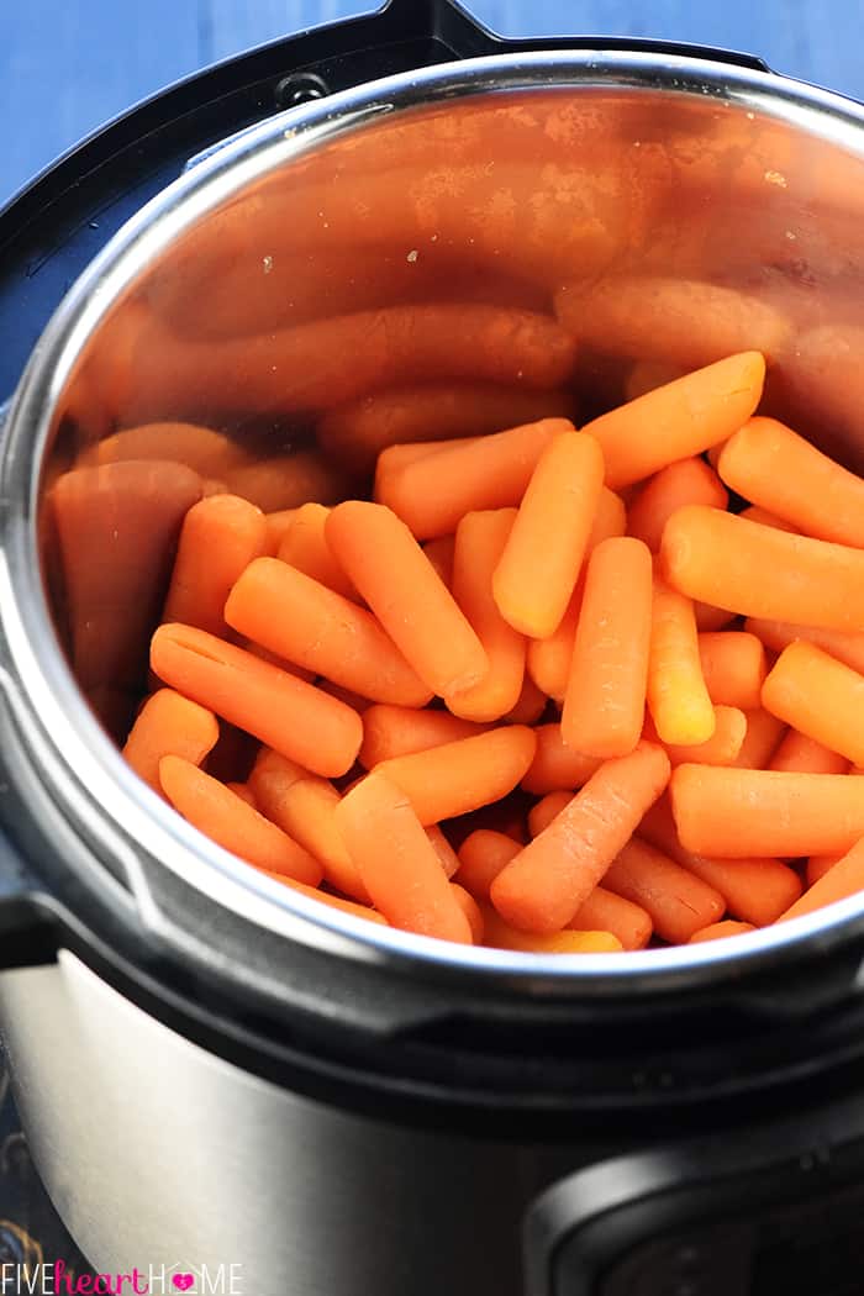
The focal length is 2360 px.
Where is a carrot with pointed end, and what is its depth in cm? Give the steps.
Pixel: (610, 651)
Edge pixels: (598, 754), (626, 537)
Apparent size = √((626 − 598)² + (754 − 537)²) = 219 px
Physical size ≈ 4.9 cm
Depth = focal length × physical size ÷ apparent size = 2360 × 4.9 ÷ 219 = 52.8 cm
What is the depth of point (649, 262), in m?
0.571
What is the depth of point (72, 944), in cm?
43.2
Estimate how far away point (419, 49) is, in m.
0.571
